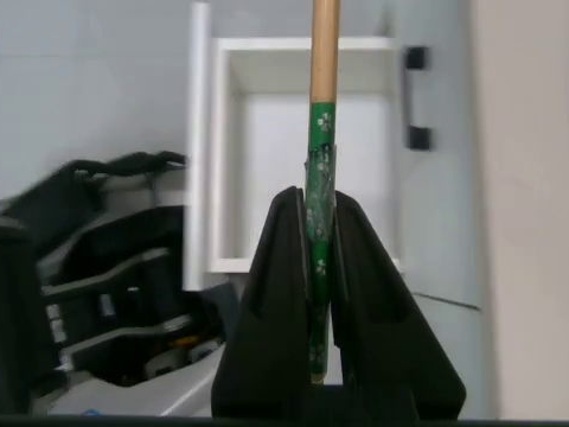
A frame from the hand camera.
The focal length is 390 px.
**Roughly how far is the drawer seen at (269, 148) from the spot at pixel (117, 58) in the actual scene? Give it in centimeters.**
74.4 centimeters

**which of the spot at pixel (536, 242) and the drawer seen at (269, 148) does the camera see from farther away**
The drawer seen at (269, 148)

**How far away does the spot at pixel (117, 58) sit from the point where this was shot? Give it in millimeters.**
1137 millimeters

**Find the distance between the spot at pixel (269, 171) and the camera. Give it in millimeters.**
665 millimeters

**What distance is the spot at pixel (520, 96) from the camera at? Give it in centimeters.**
25.5 centimeters

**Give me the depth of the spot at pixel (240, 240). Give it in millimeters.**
660 millimeters

